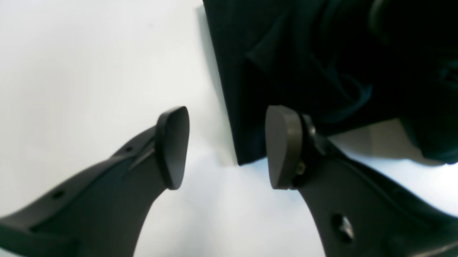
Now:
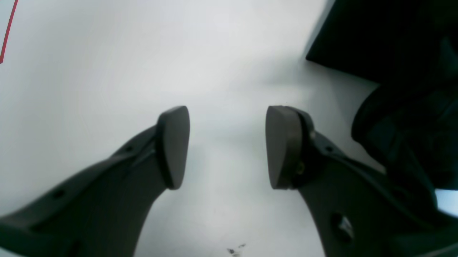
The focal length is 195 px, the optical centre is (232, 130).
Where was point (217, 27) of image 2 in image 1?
[71, 62]
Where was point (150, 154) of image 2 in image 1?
on the gripper
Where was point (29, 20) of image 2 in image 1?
out of view
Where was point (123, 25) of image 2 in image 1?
out of view
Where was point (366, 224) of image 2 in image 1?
on the gripper
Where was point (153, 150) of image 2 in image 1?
on the gripper
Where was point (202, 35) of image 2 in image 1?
[52, 74]
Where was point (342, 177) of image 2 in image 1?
on the gripper
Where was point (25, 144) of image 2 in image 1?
out of view
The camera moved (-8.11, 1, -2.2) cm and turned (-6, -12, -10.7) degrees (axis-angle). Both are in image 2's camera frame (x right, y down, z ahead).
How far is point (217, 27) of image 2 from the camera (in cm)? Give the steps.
Match in image 1: (71, 62)
Lens distortion: small
Without the rotation = (71, 62) rotated by (6, 12, 10.7) degrees = (140, 25)
Parallax in x = 140 - 217 = -77 px
Pixels from centre = 140 - 232 = -92 px
Depth = (focal length · move right - pixels from centre · move ahead) / parallax = (195 · (-8.11) - (-92) · (-2.2)) / (-77) = (-1581.45 - 202.4) / (-77) = -1783.85 / (-77) = 23.2 cm
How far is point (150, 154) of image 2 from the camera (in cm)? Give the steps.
Match in image 1: it moves with the camera, so can't triangulate
Depth by eye ≈ 7.9 cm
